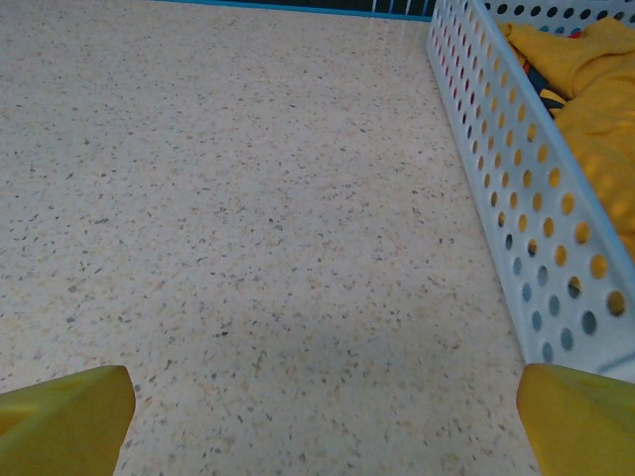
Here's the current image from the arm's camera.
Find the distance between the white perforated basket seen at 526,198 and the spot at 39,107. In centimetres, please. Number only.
32.4
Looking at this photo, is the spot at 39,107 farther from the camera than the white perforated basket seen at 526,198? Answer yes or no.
yes
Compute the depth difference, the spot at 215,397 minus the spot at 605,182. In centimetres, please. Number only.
-2.6
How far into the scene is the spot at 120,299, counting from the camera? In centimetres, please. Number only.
19.3
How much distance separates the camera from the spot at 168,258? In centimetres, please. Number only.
20.9
